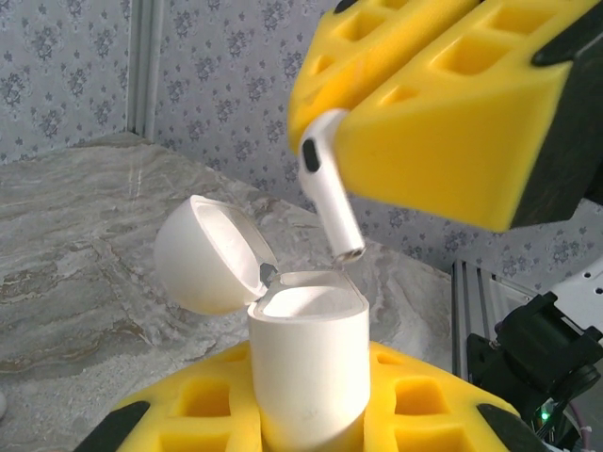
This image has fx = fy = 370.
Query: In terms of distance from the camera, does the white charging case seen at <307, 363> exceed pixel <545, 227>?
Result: No
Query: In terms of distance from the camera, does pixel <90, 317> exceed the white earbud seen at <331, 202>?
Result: Yes
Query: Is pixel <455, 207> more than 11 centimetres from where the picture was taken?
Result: No
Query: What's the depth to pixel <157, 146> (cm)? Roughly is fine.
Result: 74 centimetres
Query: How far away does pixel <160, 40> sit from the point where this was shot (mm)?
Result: 731 millimetres
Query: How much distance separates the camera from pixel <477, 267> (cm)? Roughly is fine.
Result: 68 centimetres
